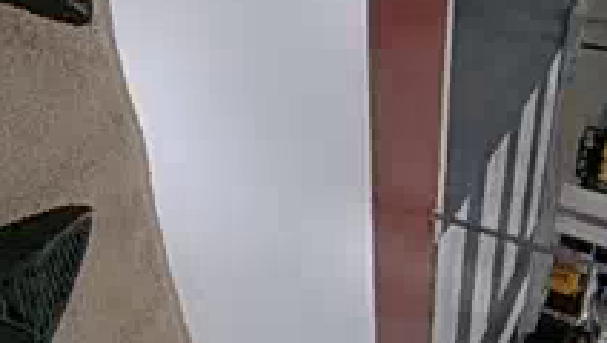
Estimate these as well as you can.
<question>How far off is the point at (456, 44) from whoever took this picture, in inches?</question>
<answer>Its depth is about 133.3 inches.</answer>
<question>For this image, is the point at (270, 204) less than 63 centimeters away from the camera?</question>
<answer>yes</answer>
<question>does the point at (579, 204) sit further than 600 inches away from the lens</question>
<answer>no</answer>
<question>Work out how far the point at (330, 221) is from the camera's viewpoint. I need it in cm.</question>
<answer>Its depth is about 57.4 centimeters.</answer>
